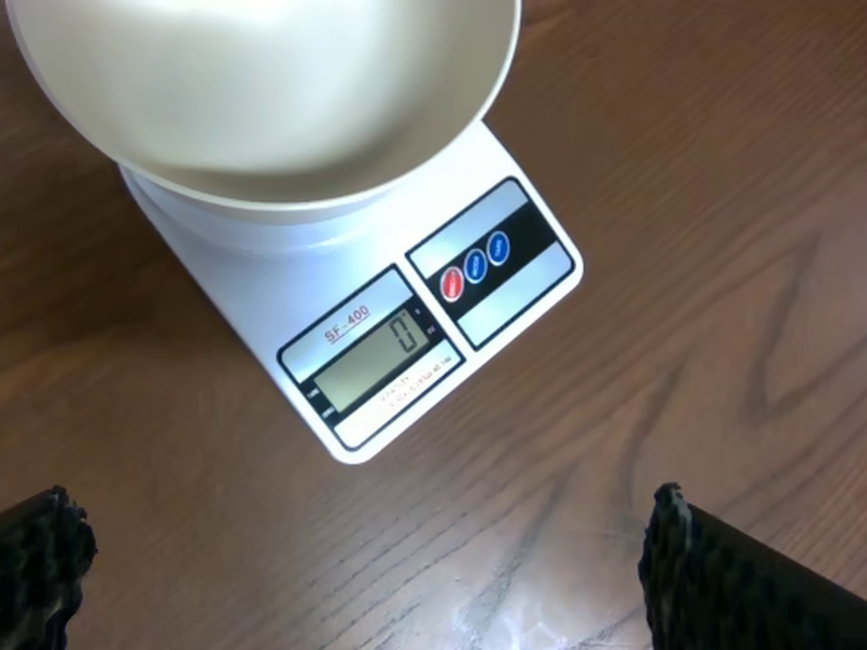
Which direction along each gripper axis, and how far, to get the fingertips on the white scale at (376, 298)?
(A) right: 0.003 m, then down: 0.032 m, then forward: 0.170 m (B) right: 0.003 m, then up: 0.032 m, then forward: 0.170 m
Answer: (A)
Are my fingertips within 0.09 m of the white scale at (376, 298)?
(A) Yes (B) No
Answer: (B)
